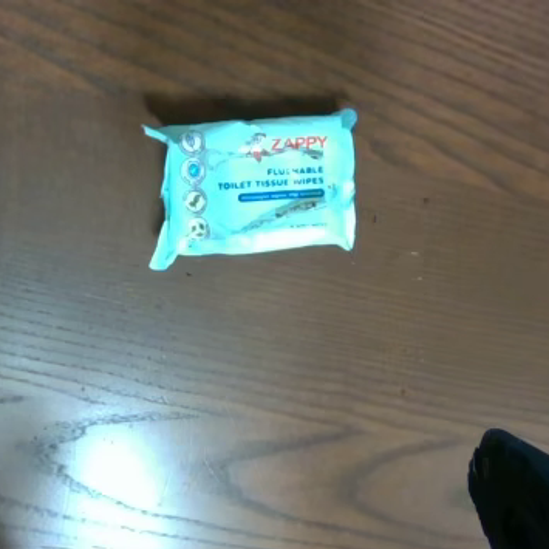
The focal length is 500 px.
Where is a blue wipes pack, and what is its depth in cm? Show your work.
Position in the image: (259, 190)
Edges: (163, 197), (352, 181)
Apparent size = √((352 − 163)² + (197 − 181)²) = 190 px
Physical size ≈ 10.8 cm
Distance from the camera = focal length × physical size / apparent size = 500 × 10.8 / 190 = 28.4 cm
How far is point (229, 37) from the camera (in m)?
0.288
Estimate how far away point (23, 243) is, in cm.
28.3
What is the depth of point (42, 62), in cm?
26.9
